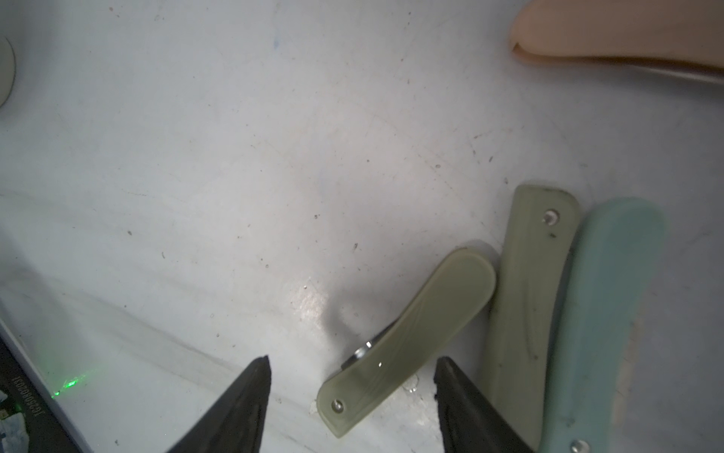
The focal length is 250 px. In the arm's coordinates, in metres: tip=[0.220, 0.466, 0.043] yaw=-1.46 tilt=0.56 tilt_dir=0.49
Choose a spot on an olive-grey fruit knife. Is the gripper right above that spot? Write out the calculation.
Olive-grey fruit knife: at (408, 341)
Going straight down, the gripper lands at: (364, 348)
Error right in the picture ≈ 0.019 m
Error up in the picture ≈ 0.005 m
Picture right, in the arm's axes = (cos(yaw), sin(yaw)) = (cos(-1.46), sin(-1.46)) = (0.111, -0.994)
Picture up, in the arm's axes = (-sin(yaw), cos(yaw)) = (0.994, 0.111)
Move = error right × picture right + error up × picture up = 0.019 × (0.111, -0.994) + 0.005 × (0.994, 0.111) = (0.007, -0.018) m
Goal = tip + move = (0.220, 0.466) + (0.007, -0.018) = (0.227, 0.448) m
Distance to move = √(0.007² + (-0.018)²) = 0.019 m
Lined up (within 0.02 m)? 0.019 < 0.02, so yes
